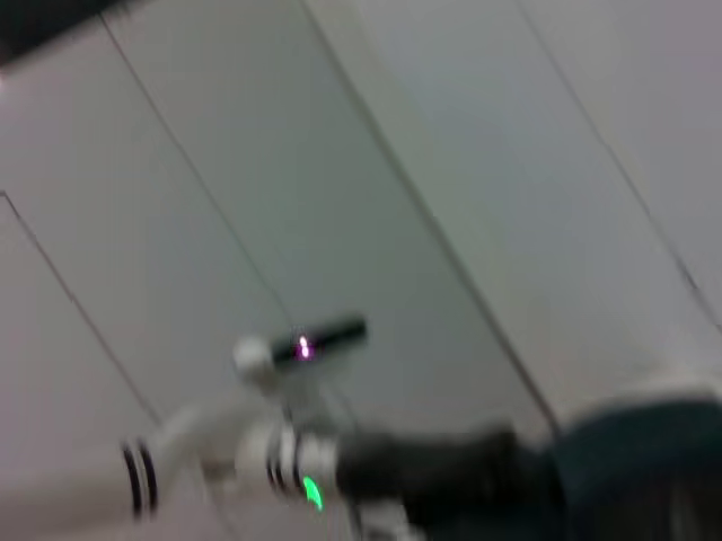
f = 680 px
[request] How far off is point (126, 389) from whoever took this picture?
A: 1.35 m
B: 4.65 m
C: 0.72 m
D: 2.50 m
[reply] A
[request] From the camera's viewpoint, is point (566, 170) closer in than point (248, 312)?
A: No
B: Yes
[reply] B
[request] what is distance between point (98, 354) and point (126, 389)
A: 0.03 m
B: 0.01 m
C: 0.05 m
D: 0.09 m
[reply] D
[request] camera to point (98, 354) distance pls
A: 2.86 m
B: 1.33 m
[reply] B
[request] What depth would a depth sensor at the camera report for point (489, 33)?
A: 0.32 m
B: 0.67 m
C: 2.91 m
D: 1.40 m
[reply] B
